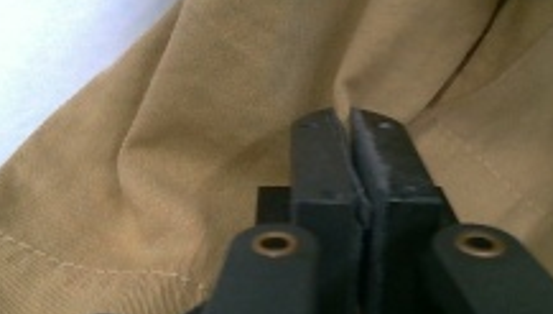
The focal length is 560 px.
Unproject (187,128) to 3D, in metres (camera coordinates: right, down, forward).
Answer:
(-0.021, -0.007, 0.129)

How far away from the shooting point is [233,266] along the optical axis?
0.226ft

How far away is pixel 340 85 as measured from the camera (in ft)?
0.435

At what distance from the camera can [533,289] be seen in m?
0.064

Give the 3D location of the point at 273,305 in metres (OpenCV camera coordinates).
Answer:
(0.000, 0.017, 0.063)

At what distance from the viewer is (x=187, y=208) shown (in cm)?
12.9

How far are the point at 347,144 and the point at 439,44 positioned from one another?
5.1 cm

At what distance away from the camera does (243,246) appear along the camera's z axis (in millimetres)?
73

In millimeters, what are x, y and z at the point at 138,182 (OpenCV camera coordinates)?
(-33, 6, 132)

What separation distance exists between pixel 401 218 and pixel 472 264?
0.53 inches

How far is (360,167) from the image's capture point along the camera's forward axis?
98 millimetres

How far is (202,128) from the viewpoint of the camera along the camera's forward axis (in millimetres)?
128

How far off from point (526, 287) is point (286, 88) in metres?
0.072

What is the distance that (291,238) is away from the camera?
0.244 ft

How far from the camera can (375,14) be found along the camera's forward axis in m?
0.132

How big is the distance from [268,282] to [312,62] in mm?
71

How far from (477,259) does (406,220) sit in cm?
1.2

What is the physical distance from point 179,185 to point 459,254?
0.076 meters
